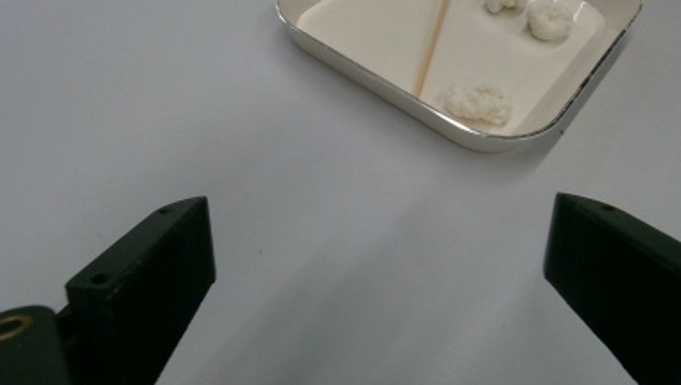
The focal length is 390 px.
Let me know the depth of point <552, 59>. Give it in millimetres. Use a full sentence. Seen from the camera, point <552, 59> lies at a depth of 198 millimetres.
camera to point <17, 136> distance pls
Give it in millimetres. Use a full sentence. The distance between the lens and point <17, 136> is 173 millimetres.
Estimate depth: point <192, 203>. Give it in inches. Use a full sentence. The range from the camera to point <192, 203> is 3.4 inches.
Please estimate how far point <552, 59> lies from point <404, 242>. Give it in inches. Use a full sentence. The direct distance between point <552, 59> and point <404, 242> works out to 5.1 inches.
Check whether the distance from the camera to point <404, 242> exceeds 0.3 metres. no
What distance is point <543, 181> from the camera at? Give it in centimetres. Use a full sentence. Seen from the camera, point <543, 181> lies at a depth of 16.3 centimetres.
